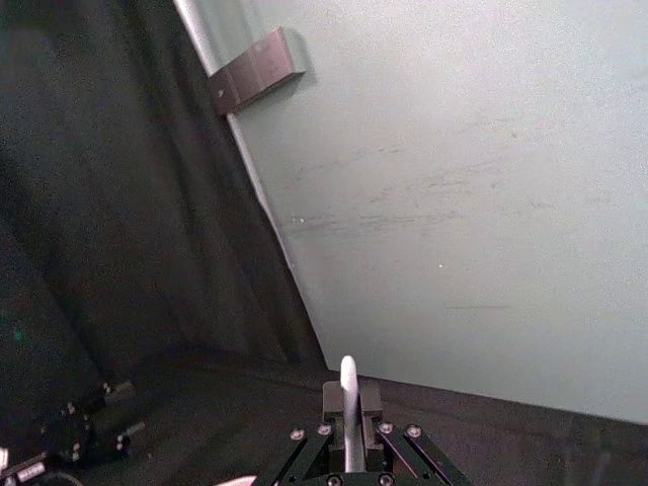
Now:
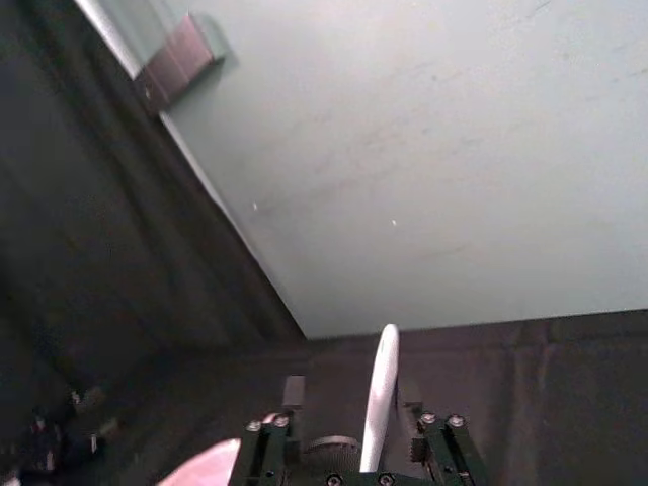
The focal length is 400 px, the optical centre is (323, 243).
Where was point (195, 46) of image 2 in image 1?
[278, 57]
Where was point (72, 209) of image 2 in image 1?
[128, 191]
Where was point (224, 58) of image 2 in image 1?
[303, 73]
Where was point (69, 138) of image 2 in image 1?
[139, 123]
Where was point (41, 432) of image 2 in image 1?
[70, 417]
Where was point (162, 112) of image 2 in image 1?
[230, 114]
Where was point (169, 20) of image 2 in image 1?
[257, 29]
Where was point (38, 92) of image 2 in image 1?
[121, 76]
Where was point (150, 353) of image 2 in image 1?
[172, 344]
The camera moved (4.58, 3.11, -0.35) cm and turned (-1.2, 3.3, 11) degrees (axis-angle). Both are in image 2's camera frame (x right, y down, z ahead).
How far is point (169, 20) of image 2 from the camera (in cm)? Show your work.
Same point in image 1: (257, 29)
Lens distortion: small
Corrected for the turn = (257, 29) rotated by (1.2, -3.3, -11) degrees = (191, 34)
Disparity in x = 191 - 169 = 22 px
Pixels from centre = 191 - 323 = -132 px
Depth = (focal length * move right - pixels from centre * move ahead) / disparity = (400 * 4.58 - (-132) * (-0.35)) / 22 = (1832 - 46.2) / 22 = 1785.8 / 22 = 81.2 cm
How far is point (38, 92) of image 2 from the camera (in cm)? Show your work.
Same point in image 1: (121, 76)
Lens distortion: small
Corrected for the turn = (121, 76) rotated by (1.2, -3.3, -11) degrees = (59, 106)
Disparity in x = 59 - 38 = 21 px
Pixels from centre = 59 - 323 = -264 px
Depth = (focal length * move right - pixels from centre * move ahead) / disparity = (400 * 4.58 - (-264) * (-0.35)) / 21 = (1832 - 92.4) / 21 = 1739.6 / 21 = 82.8 cm
